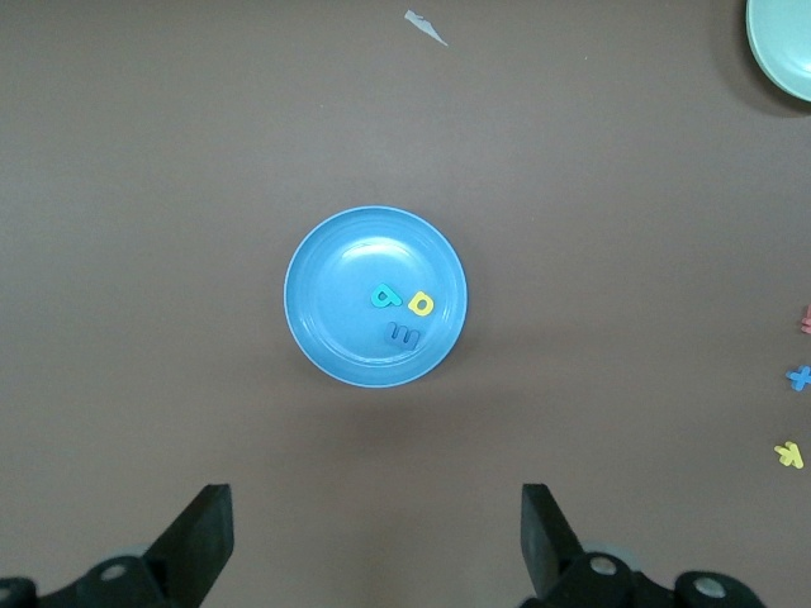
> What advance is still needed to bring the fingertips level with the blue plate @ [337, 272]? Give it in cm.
Approx. 38.9 centimeters.
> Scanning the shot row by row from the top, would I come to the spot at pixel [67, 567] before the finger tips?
No.
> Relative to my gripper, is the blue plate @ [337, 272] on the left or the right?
Left.
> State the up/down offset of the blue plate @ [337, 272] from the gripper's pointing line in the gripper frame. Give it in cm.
Up: 6.9 centimeters.
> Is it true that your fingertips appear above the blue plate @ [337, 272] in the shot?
No.
